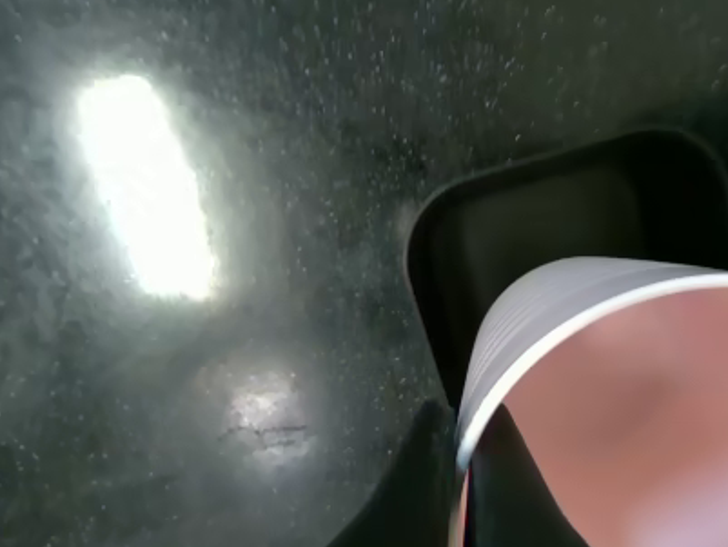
From the lens, point (x=222, y=278) is about 7.6 inches away.
The vector from point (x=587, y=218) to point (x=431, y=79) has a length of 2.7 inches.
The distance between the lens and point (x=587, y=218) is 7.3 inches.
By my estimate, point (x=431, y=79) is 7.1 inches from the camera.
Comparing point (x=699, y=157) with point (x=220, y=160), the object at greater depth is point (x=220, y=160).
Looking through the camera, point (x=393, y=22) is about 7.0 inches away.
